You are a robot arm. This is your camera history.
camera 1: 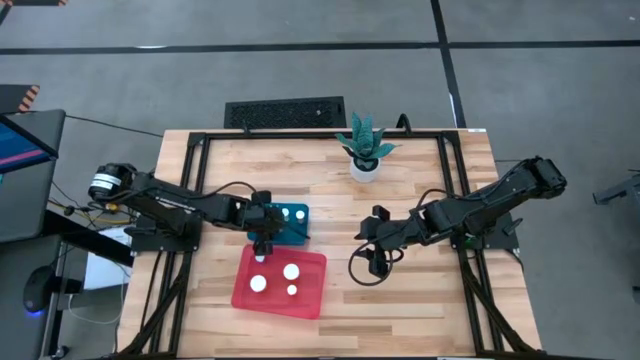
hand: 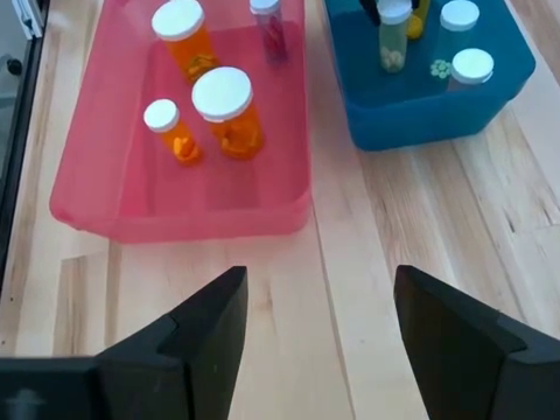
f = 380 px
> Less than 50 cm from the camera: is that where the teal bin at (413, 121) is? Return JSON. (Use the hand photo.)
{"estimate": true}
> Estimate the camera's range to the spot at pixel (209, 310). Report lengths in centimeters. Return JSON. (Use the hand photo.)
{"estimate_cm": 8}
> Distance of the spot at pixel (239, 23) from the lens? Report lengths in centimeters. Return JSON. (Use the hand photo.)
{"estimate_cm": 41}
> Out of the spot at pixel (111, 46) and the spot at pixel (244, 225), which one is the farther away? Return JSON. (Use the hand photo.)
{"estimate": "spot at pixel (111, 46)"}
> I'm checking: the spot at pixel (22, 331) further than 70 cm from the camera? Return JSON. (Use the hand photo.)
{"estimate": false}
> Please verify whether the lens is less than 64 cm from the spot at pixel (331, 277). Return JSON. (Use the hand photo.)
{"estimate": true}
